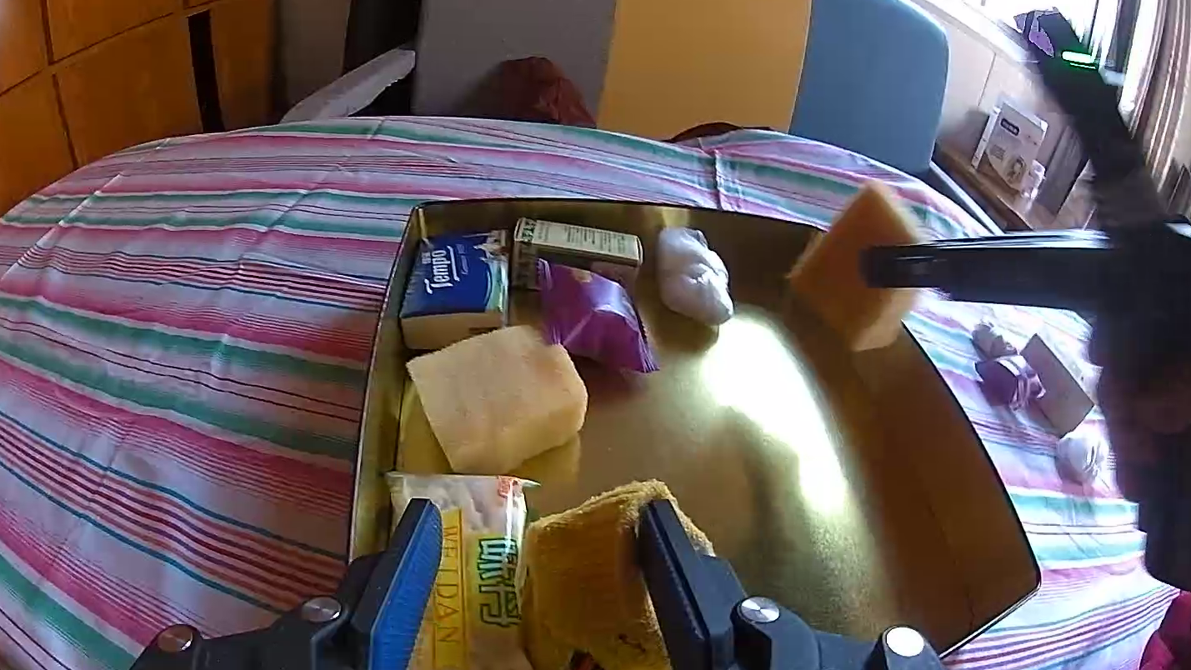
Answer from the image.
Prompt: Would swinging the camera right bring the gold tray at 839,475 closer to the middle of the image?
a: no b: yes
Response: b

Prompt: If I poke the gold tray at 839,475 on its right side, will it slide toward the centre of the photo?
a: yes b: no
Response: a

